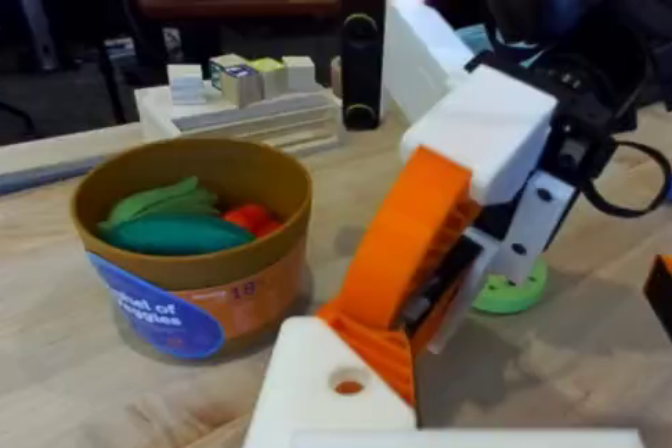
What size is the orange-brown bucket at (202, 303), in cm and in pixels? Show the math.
True span ~ 15.4 cm
Edge pixels: (191, 138), (191, 357)
Span in the image = 357 - 138 = 219 px
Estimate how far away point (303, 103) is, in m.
0.545
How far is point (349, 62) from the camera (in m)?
0.319
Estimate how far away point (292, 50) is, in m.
3.247
